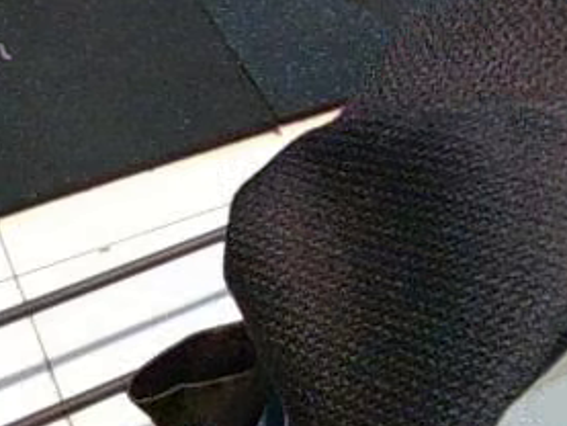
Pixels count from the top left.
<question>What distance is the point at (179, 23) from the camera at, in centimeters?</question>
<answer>111.0 cm.</answer>
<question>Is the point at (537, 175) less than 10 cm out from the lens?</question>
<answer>Yes.</answer>
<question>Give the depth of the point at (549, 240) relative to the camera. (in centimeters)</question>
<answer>7.0 cm.</answer>
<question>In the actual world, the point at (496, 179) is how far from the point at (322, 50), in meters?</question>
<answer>1.055 m.</answer>
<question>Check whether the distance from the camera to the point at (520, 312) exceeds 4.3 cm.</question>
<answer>Yes.</answer>
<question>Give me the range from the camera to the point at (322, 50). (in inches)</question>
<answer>43.6 in.</answer>
